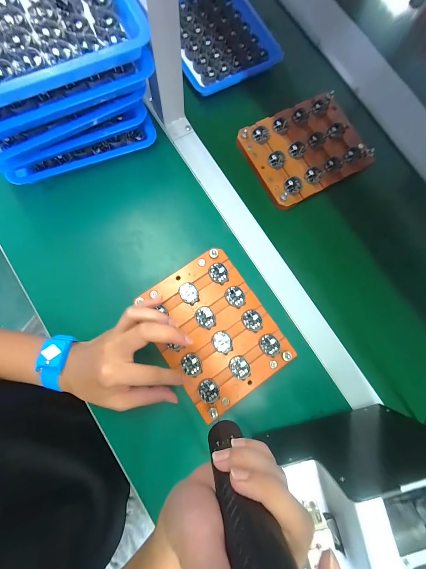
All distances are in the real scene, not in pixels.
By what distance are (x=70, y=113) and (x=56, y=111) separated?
0.048 ft

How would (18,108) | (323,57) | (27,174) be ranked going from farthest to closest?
(323,57)
(27,174)
(18,108)

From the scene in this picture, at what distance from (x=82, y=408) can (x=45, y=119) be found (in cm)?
34.9

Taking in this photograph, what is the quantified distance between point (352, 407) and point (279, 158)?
379 mm

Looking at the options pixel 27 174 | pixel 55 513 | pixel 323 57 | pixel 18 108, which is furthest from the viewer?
pixel 323 57

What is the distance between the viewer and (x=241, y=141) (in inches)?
15.79

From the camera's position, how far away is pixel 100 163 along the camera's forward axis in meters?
0.370

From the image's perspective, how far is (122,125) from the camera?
1.094 feet

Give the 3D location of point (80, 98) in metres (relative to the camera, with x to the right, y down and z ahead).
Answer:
(-0.147, -0.205, 0.271)

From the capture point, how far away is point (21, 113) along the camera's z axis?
269 millimetres

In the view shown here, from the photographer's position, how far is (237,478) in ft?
0.535

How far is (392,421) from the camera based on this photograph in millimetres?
284

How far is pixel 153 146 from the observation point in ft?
1.218

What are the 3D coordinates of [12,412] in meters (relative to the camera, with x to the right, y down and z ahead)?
(-0.201, 0.128, 0.246)

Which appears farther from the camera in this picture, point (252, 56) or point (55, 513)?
point (252, 56)

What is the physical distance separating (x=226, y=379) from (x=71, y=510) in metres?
0.204

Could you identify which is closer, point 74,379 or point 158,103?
point 74,379

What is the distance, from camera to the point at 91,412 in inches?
12.72

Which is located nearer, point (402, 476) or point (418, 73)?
point (402, 476)

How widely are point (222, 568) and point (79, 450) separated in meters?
0.227

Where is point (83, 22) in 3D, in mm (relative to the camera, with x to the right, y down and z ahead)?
(-137, -277, 261)

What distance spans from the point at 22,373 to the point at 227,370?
0.817 feet

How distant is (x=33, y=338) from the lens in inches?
12.04
